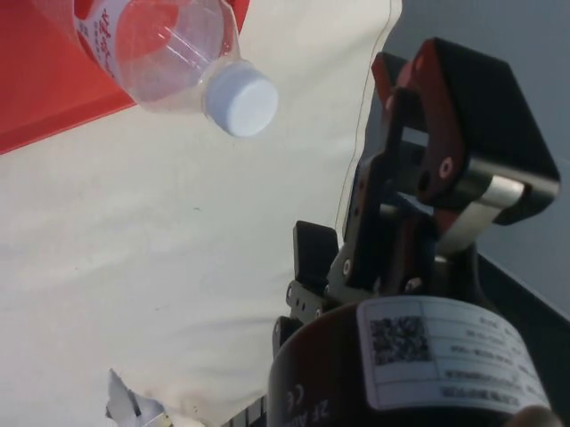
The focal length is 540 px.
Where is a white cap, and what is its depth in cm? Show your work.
Pixel: (240, 98)
Endpoints: (214, 75), (268, 125)
Span in the image = sqrt((268 - 214)^2 + (125 - 75)^2) = 74 px
Real span ≈ 3.4 cm
Distance = focal length * real span / span in the image = 540 * 3.4 / 74 = 24.8 cm
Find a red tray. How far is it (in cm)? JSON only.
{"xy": [54, 91], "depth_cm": 42.9}
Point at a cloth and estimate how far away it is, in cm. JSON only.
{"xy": [147, 222], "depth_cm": 58.9}
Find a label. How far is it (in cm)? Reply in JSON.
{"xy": [95, 30], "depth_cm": 27.8}
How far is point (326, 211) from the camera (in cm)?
83.4
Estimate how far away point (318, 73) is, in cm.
62.7
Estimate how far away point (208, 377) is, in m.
0.906
